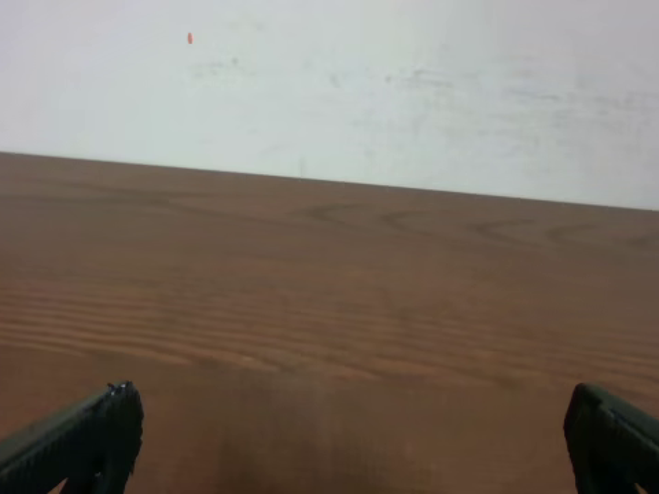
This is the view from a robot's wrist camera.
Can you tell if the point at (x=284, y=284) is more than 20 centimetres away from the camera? yes
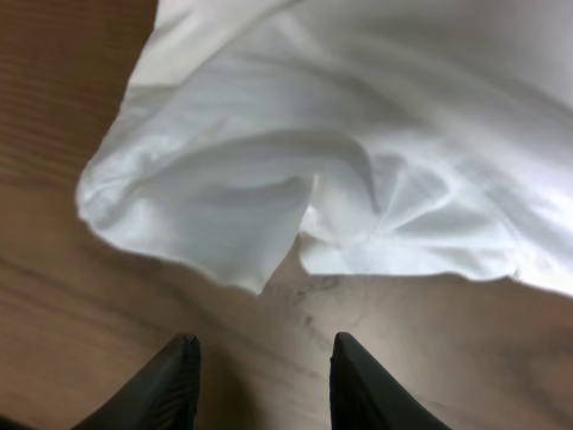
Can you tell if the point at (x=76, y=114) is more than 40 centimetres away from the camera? no
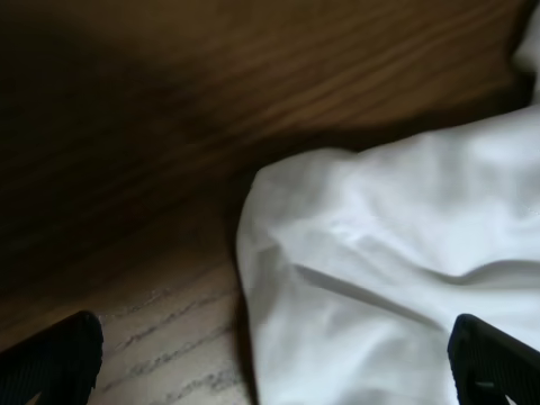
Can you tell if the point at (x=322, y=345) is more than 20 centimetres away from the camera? no
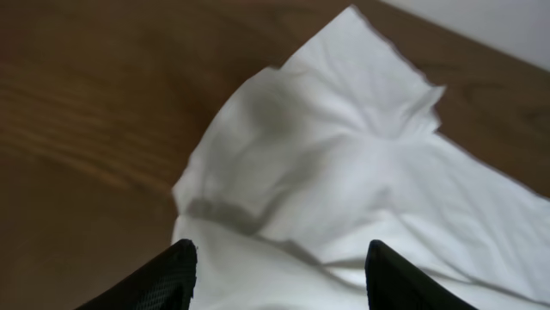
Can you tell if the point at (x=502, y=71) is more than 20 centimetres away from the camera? yes
